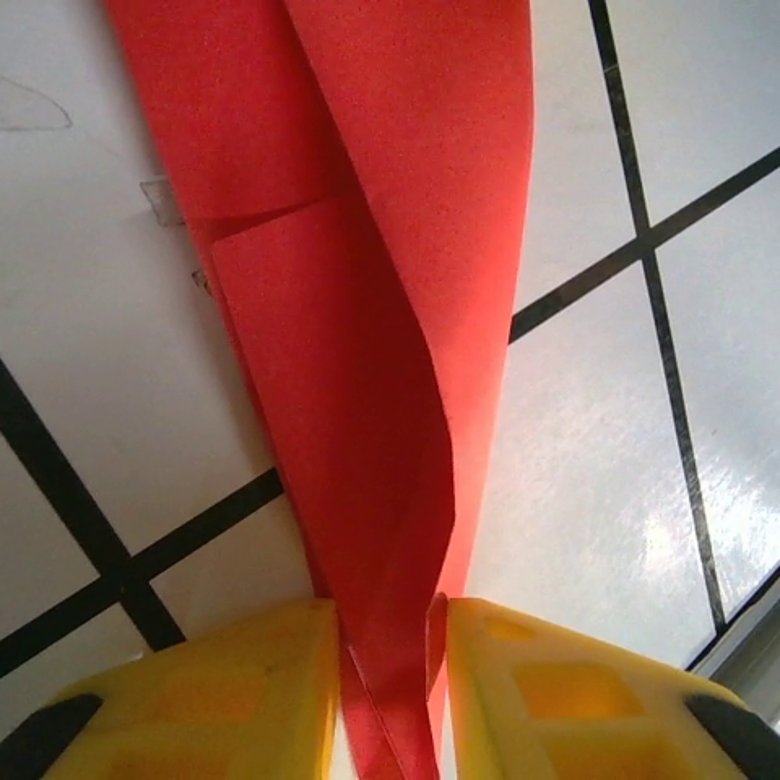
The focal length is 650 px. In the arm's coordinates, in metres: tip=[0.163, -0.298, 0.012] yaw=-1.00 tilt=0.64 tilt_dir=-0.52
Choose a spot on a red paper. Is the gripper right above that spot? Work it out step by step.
Red paper: pixel (368, 244)
Going straight down, the gripper lands at: (381, 620)
Error right in the picture ≈ -0.002 m
Error up in the picture ≈ 0.055 m
Picture right, in the arm's axes = (cos(yaw), sin(yaw)) = (cos(-1.00), sin(-1.00)) = (0.540, -0.841)
Picture up, in the arm's axes = (-sin(yaw), cos(yaw)) = (0.841, 0.540)
Move = error right × picture right + error up × picture up = -0.002 × (0.540, -0.841) + 0.055 × (0.841, 0.540) = (0.045, 0.031) m
New position = tip + move = (0.163, -0.298) + (0.045, 0.031) = (0.208, -0.267) m
Length of the move = √(0.045² + 0.031²) = 0.055 m
Lined up (within 0.02 m)? 0.055 ≥ 0.02, so no
